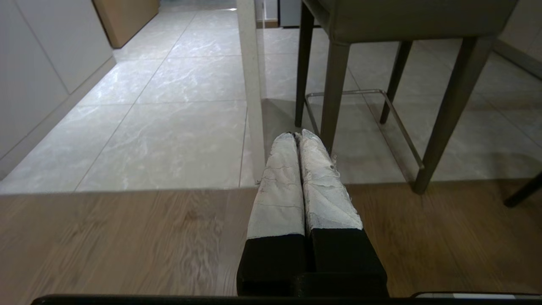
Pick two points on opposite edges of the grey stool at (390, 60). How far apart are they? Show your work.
Actual size: about 58.4 cm
Opposite edges: (301, 19), (469, 97)
Size in pixels = sqrt((469 - 301)^2 + (97 - 19)^2) = 185 px
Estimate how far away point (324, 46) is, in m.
2.03
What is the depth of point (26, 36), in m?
1.21
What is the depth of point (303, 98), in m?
1.18
